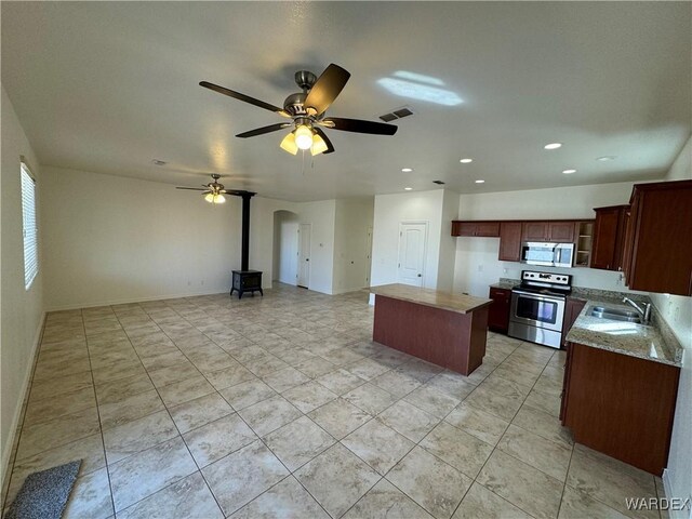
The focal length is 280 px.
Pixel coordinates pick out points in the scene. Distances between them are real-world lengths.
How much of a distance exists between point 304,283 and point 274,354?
17.4 ft

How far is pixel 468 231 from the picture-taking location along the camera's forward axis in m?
5.94

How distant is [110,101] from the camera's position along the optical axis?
8.03 ft

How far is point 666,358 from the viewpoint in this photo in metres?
2.04

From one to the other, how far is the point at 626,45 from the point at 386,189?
4.72 m

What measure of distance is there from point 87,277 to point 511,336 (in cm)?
844

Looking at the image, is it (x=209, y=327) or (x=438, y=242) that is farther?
(x=438, y=242)

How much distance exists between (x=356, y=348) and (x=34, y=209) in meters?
5.44

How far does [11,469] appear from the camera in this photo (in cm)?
192

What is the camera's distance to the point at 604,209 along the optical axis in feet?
12.8

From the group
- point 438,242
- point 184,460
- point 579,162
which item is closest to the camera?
point 184,460

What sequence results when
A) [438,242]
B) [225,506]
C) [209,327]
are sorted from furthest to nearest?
[438,242] > [209,327] > [225,506]

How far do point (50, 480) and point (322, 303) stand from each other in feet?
17.9

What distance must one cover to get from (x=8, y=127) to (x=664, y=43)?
4798 mm

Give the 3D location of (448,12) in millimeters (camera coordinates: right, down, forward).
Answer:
(495, -1197, 1347)

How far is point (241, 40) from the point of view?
1602mm

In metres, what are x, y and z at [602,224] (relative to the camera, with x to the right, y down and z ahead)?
(3.62, -0.50, 3.91)

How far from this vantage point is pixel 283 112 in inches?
74.2

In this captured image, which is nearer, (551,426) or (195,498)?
(195,498)

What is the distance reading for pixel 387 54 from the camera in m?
1.68

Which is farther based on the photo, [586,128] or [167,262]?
[167,262]

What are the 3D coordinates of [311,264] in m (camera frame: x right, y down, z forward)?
(-1.08, 0.15, 8.80)

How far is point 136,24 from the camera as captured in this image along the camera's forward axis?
152 cm
